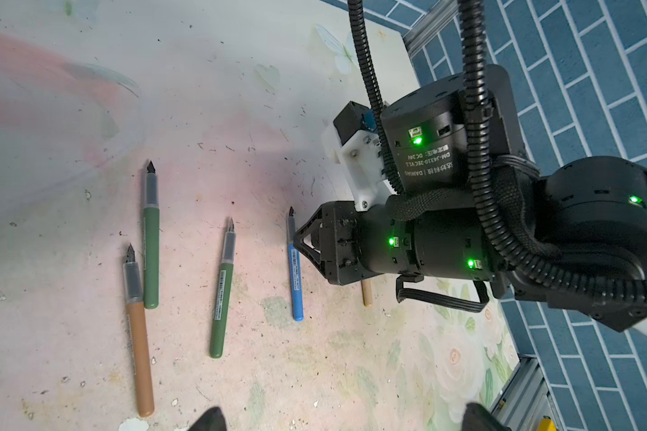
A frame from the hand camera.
| sideways move to the blue pen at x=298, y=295 | left by 4.9 cm |
| TCP to the blue pen along tool axis | 19.9 cm |
